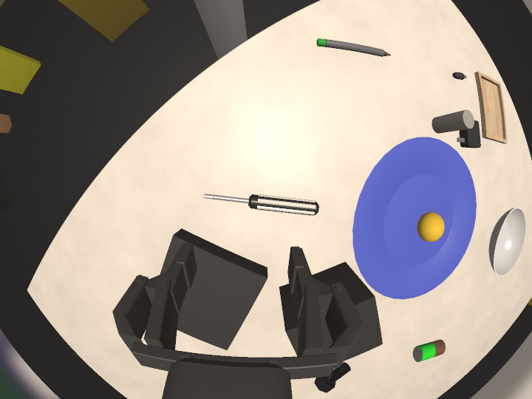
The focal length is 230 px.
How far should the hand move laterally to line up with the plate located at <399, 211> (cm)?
Right 19.4 centimetres
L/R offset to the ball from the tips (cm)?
Right 22.5 centimetres
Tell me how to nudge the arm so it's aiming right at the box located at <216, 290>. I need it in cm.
Left 3.9 centimetres, down 10.2 centimetres
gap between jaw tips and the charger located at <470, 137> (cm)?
Approximately 35.5 centimetres
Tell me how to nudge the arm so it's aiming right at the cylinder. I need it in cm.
Right 25.5 centimetres, up 9.9 centimetres
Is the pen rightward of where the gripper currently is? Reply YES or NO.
YES
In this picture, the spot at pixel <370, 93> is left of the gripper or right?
Right
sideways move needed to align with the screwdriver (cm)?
Right 2.8 centimetres
